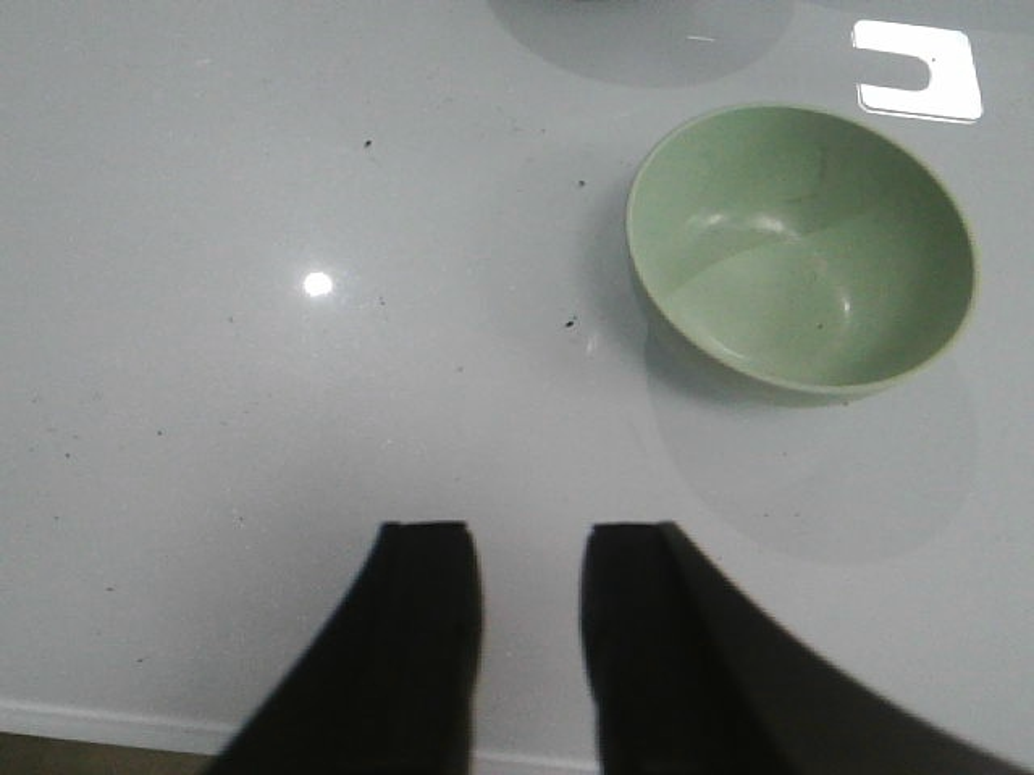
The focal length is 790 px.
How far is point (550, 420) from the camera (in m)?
0.334
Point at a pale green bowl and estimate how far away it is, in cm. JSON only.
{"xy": [798, 246], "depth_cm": 37.4}
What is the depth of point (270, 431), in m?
0.326
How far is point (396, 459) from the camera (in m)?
0.323
